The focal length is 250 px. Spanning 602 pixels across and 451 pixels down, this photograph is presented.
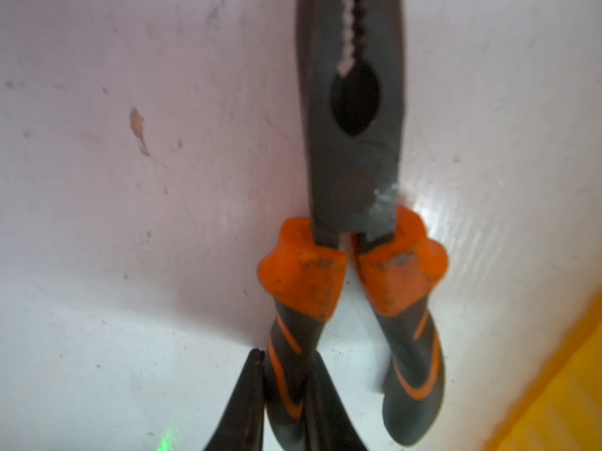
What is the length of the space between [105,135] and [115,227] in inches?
1.08

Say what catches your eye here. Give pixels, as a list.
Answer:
- orange pliers (349, 164)

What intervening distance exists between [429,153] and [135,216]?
3.24 inches

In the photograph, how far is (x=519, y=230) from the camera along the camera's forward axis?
0.07 meters

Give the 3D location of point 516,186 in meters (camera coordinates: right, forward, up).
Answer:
(0.053, 0.067, 0.009)

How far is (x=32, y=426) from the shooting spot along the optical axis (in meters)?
0.14

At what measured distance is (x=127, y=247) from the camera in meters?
0.08

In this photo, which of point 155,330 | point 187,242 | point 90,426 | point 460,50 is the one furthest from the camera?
point 90,426

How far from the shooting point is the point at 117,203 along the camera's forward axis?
70 millimetres

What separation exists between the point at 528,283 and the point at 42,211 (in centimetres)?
14.9

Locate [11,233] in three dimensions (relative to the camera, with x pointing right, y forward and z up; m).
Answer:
(-0.095, 0.075, -0.002)

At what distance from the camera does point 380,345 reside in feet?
0.33

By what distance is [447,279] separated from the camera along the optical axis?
0.269 feet

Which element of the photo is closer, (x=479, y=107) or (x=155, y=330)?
(x=479, y=107)

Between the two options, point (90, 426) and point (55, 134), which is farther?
point (90, 426)

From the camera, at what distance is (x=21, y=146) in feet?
0.20

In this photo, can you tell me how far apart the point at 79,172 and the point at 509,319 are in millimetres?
139

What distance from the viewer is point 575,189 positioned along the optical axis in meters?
0.07
